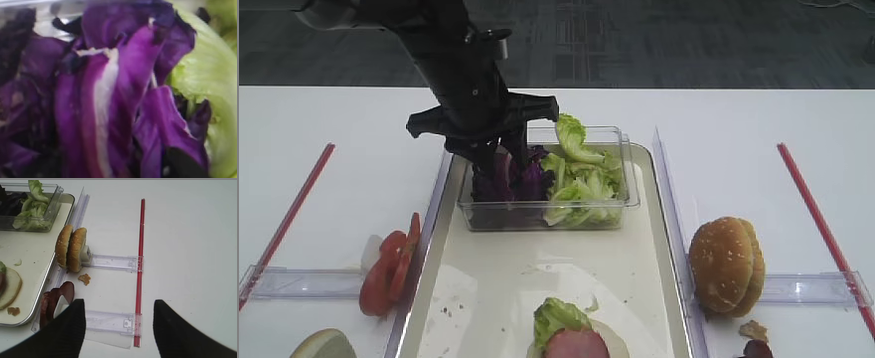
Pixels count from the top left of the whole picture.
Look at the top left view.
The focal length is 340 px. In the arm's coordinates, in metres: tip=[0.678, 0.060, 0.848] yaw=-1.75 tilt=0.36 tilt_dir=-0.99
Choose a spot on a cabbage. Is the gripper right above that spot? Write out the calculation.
Cabbage: at (109, 132)
Spot straight below the gripper: (103, 161)
Error right in the image ≈ 0.003 m
Error up in the image ≈ 0.011 m
Image right, in the arm's axes = (cos(yaw), sin(yaw)) = (cos(-1.75), sin(-1.75)) = (-0.178, -0.984)
Image up, in the arm's axes = (-sin(yaw), cos(yaw)) = (0.984, -0.178)
Move = error right × image right + error up × image up = 0.003 × (-0.178, -0.984) + 0.011 × (0.984, -0.178) = (0.010, -0.005) m
Target = tip + move = (0.678, 0.060) + (0.010, -0.005) = (0.688, 0.055) m
Length of the move = √(0.010² + (-0.005)²) = 0.011 m
Lined up (within 0.02 m)? 0.011 < 0.02, so yes
